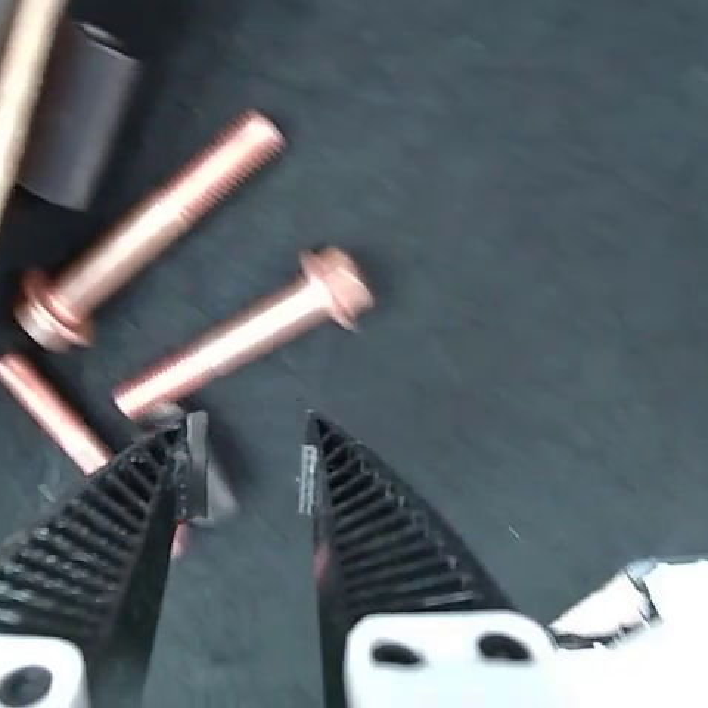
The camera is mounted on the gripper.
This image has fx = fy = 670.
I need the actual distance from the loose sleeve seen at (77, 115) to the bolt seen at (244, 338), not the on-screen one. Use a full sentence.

A straight line from the loose sleeve seen at (77, 115) to the bolt seen at (244, 338) would be 6 cm long.

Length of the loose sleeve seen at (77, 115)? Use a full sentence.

End to end, the loose sleeve seen at (77, 115) spans about 4 cm.

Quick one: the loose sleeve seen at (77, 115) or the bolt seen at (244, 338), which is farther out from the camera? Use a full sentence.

When the bolt seen at (244, 338) and the loose sleeve seen at (77, 115) are compared by camera distance, the farther is the bolt.

